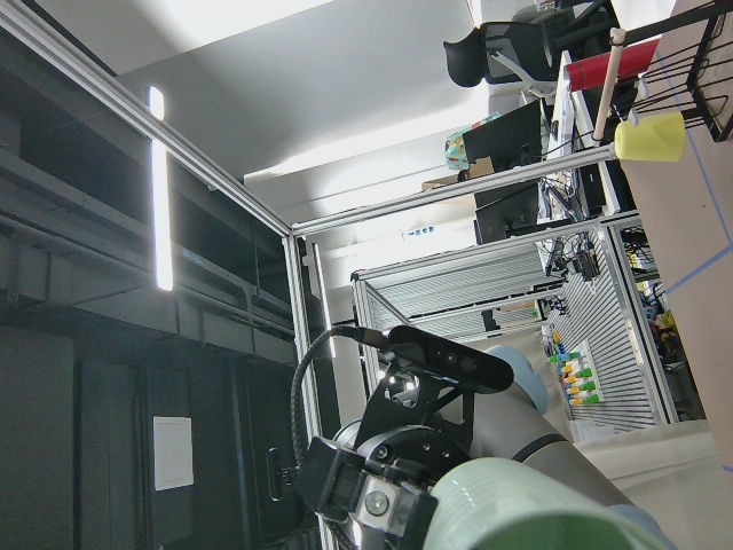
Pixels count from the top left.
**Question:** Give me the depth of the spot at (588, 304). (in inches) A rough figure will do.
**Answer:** Around 95in

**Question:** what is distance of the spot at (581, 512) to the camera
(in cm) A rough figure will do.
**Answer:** Around 17cm

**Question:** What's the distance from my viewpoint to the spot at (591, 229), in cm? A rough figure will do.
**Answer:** Around 195cm

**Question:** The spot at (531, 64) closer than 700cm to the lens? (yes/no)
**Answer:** Yes

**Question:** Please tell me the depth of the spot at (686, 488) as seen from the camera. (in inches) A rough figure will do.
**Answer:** Around 62in

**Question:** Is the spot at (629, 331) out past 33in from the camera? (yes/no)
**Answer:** Yes

